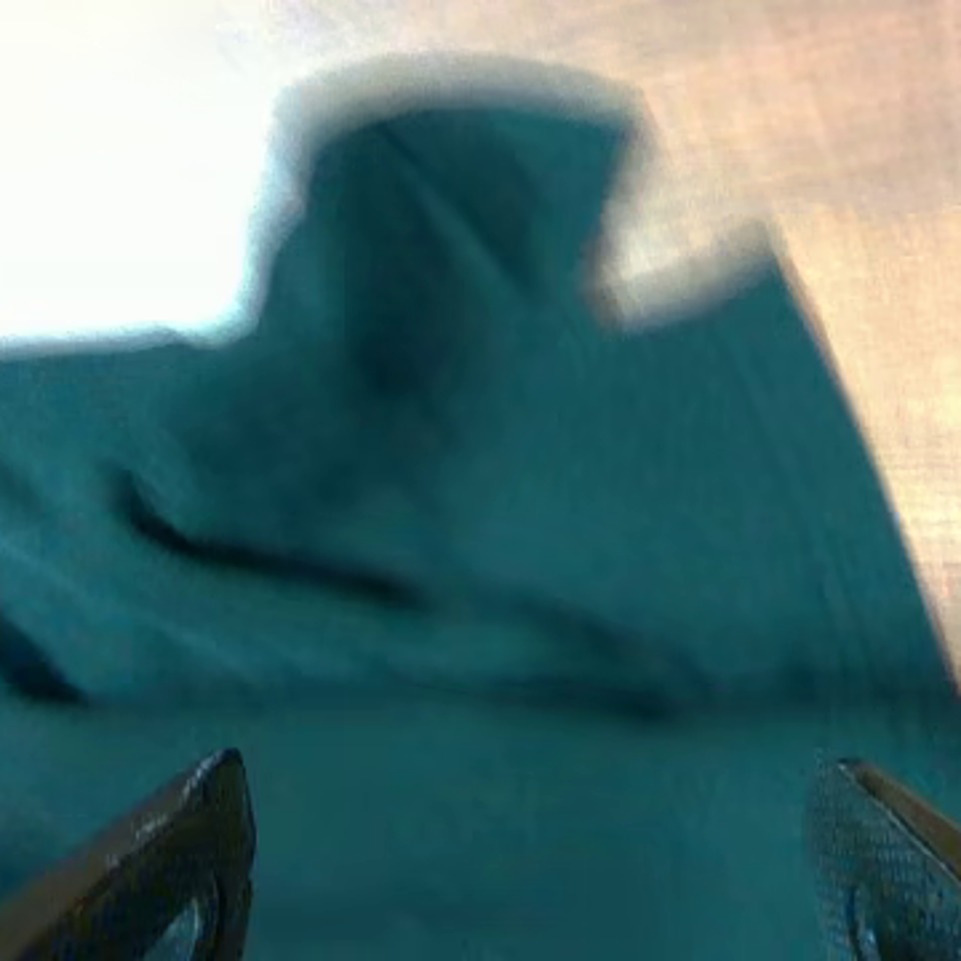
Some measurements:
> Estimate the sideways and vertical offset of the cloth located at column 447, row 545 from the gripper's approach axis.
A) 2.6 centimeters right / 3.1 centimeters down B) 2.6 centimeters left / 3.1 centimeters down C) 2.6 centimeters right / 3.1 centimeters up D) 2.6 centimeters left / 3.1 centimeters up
B) 2.6 centimeters left / 3.1 centimeters down
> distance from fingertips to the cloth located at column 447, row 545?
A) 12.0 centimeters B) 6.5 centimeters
A) 12.0 centimeters
